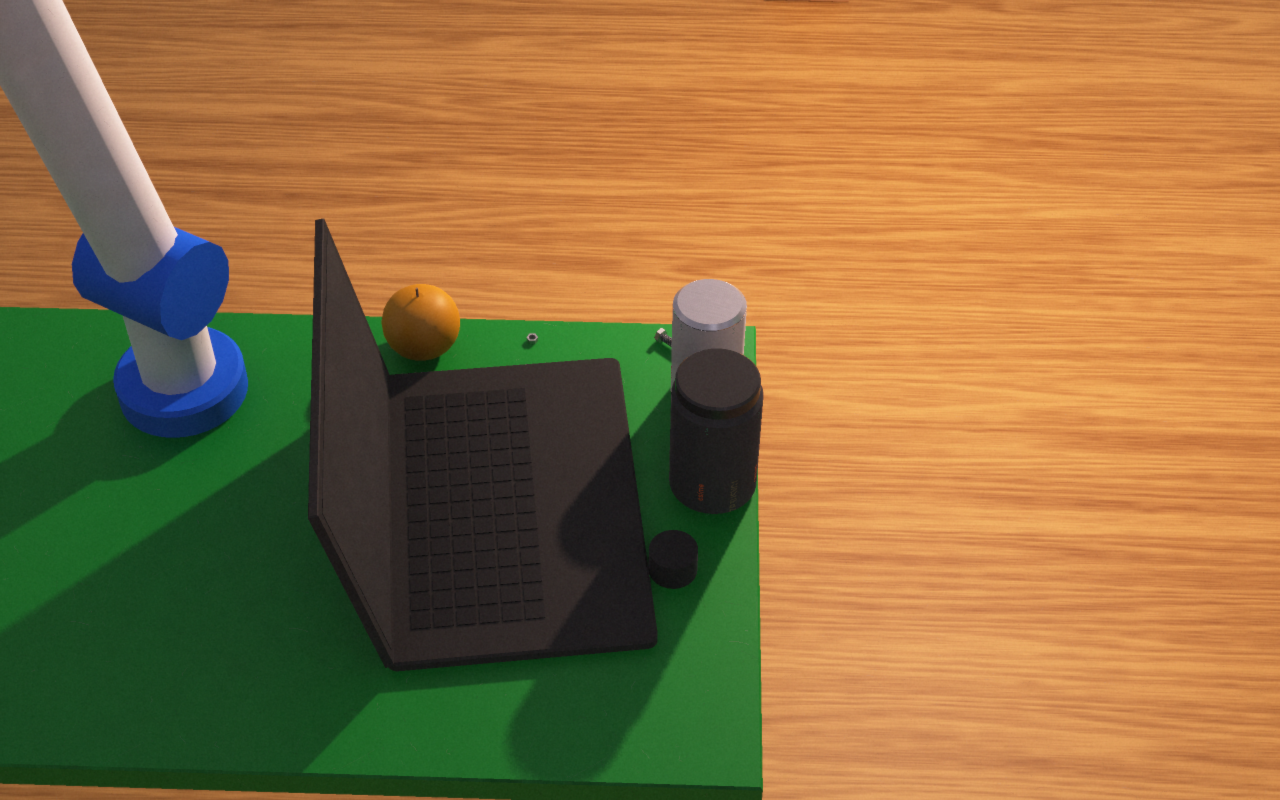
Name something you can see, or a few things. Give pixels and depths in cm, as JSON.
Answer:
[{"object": "cap", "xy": [673, 559], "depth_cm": 148.1}]

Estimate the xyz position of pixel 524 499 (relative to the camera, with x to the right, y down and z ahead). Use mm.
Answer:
(-102, 88, 1545)

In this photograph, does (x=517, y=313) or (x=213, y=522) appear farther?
(x=517, y=313)

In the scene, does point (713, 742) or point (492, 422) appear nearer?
point (713, 742)

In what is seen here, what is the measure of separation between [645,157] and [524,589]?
1.701 meters

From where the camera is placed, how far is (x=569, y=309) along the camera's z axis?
2813 mm

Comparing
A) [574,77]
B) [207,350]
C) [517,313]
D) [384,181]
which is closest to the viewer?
[207,350]

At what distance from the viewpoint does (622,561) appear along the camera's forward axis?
150.0 centimetres

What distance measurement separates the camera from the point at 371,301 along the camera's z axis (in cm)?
282.5

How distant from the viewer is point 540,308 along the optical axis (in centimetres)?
281.5

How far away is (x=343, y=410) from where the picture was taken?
4.684 feet

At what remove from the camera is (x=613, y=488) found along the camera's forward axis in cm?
155.5

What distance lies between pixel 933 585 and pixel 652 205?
35.05 inches

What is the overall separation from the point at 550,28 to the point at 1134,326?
1.247m

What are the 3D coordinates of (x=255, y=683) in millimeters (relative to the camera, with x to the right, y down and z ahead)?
(-314, 231, 1430)

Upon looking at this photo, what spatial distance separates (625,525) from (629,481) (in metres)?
0.050

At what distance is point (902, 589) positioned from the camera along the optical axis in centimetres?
243.8

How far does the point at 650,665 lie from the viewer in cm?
144.3
